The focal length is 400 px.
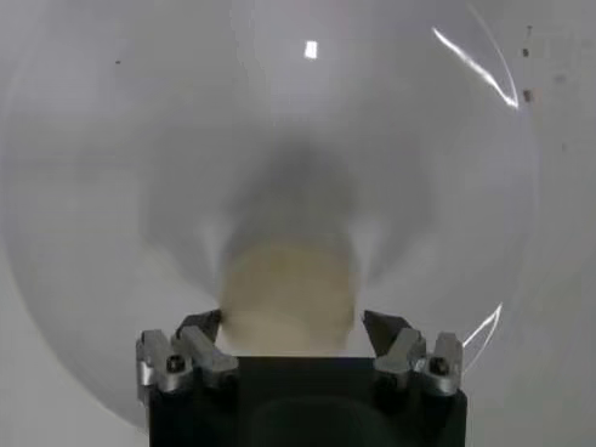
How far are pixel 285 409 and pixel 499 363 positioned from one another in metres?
0.21

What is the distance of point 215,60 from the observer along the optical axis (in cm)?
23.7

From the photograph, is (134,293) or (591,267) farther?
(591,267)

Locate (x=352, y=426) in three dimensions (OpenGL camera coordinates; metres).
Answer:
(0.017, -0.063, -0.124)

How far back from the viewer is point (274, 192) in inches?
9.74

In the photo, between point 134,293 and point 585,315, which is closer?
point 134,293

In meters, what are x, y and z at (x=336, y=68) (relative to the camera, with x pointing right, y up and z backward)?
(0.024, 0.097, -0.251)

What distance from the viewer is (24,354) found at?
224 millimetres

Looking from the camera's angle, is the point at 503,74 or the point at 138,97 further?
the point at 503,74

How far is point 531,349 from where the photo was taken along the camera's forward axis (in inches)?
11.13

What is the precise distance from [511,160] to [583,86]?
7.7 cm

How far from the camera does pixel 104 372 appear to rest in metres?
0.23

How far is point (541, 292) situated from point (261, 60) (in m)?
0.24

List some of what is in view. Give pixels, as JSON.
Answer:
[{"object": "baozi", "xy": [287, 296]}]

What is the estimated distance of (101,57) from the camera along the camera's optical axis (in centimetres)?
22.2

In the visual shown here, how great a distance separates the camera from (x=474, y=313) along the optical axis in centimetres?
27.4

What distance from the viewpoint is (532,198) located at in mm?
280

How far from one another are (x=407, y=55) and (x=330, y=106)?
60 mm
